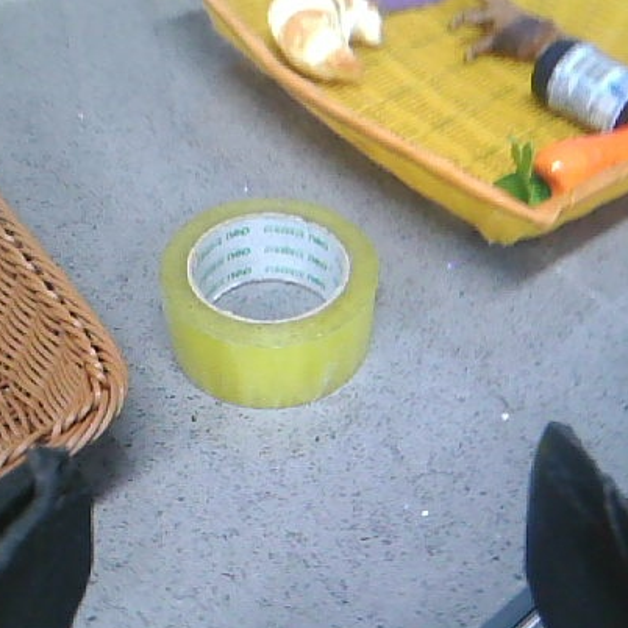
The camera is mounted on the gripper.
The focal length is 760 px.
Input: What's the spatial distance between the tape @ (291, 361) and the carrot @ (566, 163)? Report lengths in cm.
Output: Roughly 22.1 centimetres in a straight line.
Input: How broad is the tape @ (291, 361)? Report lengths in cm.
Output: Roughly 10.2 centimetres.
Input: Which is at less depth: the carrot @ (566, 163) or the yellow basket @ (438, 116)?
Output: The carrot sits closer.
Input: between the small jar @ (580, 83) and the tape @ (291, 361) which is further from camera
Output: The small jar, it's more distant.
